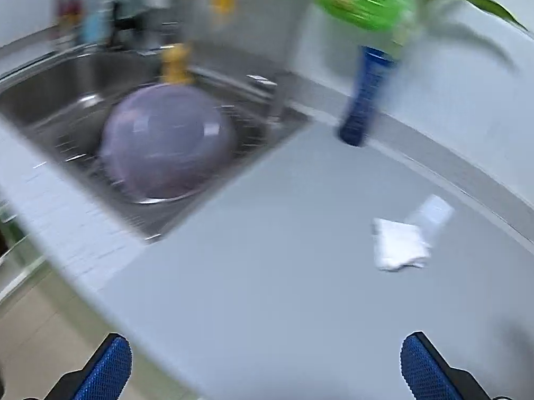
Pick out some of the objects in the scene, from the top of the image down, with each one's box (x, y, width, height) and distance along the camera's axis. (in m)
yellow bottle: [161, 43, 31, 41]; 0.493 m
blue vase: [338, 47, 56, 99]; 0.428 m
white cloth: [374, 195, 80, 76]; 0.381 m

